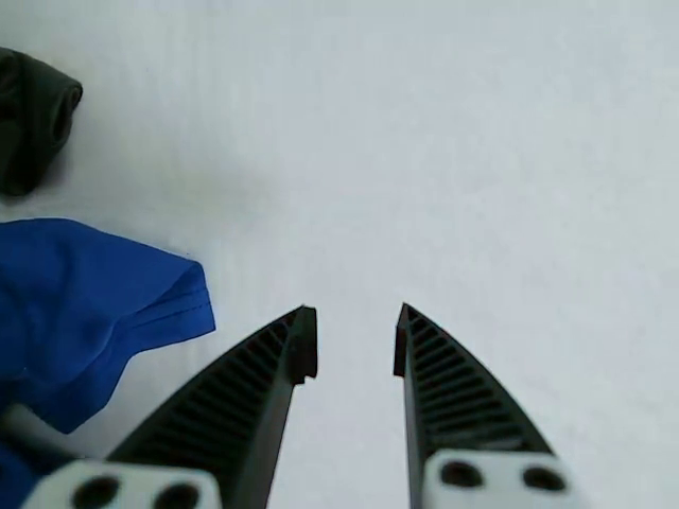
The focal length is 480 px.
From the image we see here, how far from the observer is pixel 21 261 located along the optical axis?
0.17 m

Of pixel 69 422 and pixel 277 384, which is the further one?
pixel 69 422

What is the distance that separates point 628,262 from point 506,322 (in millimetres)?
52

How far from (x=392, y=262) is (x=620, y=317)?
0.308ft

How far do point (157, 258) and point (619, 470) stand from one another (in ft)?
0.69

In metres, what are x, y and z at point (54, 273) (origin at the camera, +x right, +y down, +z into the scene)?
(-0.101, 0.007, 0.171)

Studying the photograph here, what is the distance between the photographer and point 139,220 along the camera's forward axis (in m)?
0.20

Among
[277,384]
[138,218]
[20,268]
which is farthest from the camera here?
[138,218]

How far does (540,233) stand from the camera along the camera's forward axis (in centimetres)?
18.9

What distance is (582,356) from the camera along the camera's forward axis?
0.20 m

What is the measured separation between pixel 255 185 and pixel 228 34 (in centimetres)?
5.7

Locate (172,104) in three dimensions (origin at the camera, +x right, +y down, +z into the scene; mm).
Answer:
(-65, -58, 187)

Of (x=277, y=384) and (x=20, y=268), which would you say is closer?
(x=277, y=384)

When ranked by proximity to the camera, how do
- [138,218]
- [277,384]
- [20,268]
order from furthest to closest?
1. [138,218]
2. [20,268]
3. [277,384]

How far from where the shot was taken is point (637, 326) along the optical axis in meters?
0.19

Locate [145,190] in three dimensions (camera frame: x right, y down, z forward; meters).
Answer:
(-0.078, -0.026, 0.193)

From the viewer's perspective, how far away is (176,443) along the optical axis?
0.08 metres

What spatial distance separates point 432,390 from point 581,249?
124 mm

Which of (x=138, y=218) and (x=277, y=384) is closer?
(x=277, y=384)

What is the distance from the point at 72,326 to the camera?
168 mm

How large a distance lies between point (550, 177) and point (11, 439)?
0.840 ft

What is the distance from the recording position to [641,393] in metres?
0.20

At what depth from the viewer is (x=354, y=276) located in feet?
0.64
